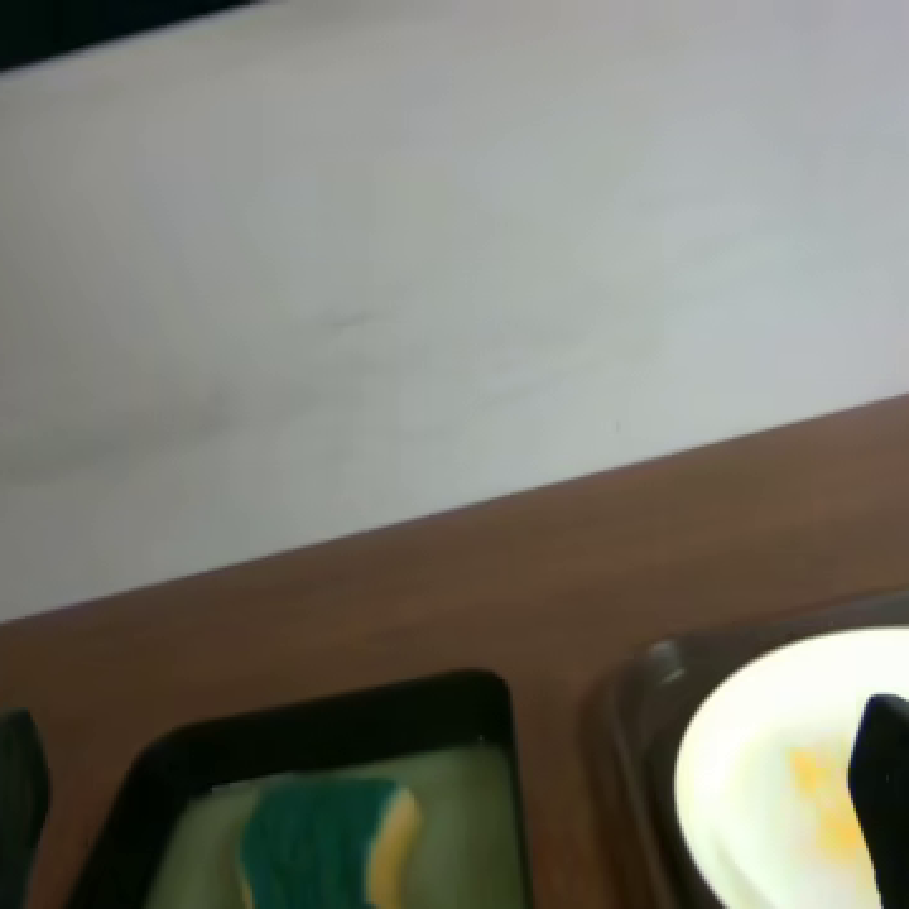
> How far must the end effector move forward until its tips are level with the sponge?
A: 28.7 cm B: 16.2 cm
B: 16.2 cm
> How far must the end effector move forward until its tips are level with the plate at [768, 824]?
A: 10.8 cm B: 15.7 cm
B: 15.7 cm
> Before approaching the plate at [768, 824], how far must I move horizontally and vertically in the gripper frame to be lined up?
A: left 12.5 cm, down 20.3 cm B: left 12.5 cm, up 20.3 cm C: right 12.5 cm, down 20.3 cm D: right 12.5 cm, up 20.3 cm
C: right 12.5 cm, down 20.3 cm
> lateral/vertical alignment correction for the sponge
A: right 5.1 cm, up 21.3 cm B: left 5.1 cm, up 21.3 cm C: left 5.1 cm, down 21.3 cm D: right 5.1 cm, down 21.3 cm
C: left 5.1 cm, down 21.3 cm
